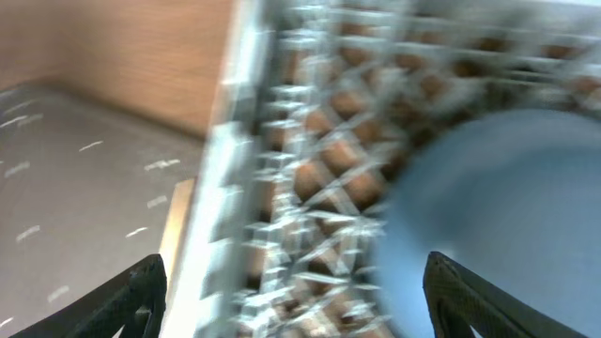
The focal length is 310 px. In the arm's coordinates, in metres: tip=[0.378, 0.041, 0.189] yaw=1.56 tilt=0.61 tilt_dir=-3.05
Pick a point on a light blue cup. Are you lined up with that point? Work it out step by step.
Light blue cup: pixel (495, 197)
Where the gripper would land if lowered vertically: (312, 241)
Offset right in the image ≈ 0.104 m
Offset up in the image ≈ 0.031 m
Image right, in the arm's axes = (cos(yaw), sin(yaw)) = (cos(1.56), sin(1.56)) = (0.011, 1.000)
Image up, in the arm's axes = (-sin(yaw), cos(yaw)) = (-1.000, 0.011)
Move = offset right · image right + offset up · image up = 0.104 · (0.011, 1.000) + 0.031 · (-1.000, 0.011) = (-0.030, 0.104) m
New position = tip + move = (0.378, 0.041) + (-0.030, 0.104) = (0.348, 0.145) m
Distance to move = √((-0.030)² + 0.104²) = 0.108 m
Lined up (within 0.02 m)? 0.108 ≥ 0.02, so no
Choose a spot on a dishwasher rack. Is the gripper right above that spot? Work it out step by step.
Dishwasher rack: pixel (360, 75)
Where the gripper would land if lowered vertically: (312, 241)
Offset right in the image ≈ 0.046 m
Offset up in the image ≈ 0.158 m
Image right, in the arm's axes = (cos(yaw), sin(yaw)) = (cos(1.56), sin(1.56)) = (0.011, 1.000)
Image up, in the arm's axes = (-sin(yaw), cos(yaw)) = (-1.000, 0.011)
Move = offset right · image right + offset up · image up = 0.046 · (0.011, 1.000) + 0.158 · (-1.000, 0.011) = (-0.157, 0.048) m
New position = tip + move = (0.378, 0.041) + (-0.157, 0.048) = (0.221, 0.089) m
Distance to move = √((-0.157)² + 0.048²) = 0.164 m
Lined up (within 0.02 m)? 0.164 ≥ 0.02, so no
